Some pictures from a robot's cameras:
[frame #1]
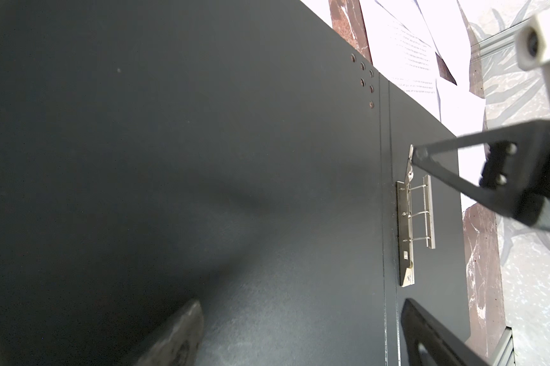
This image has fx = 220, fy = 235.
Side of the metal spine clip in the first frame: right.
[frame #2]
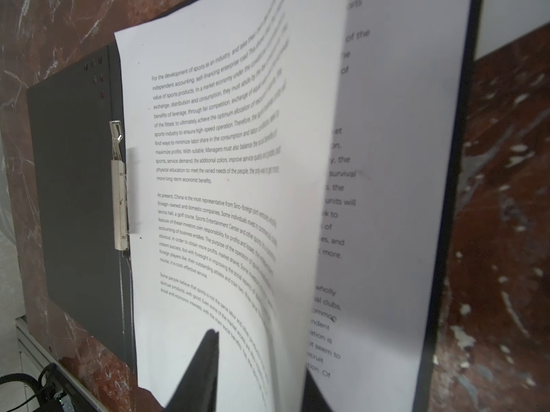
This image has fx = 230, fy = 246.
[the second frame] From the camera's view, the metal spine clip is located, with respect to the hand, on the left.
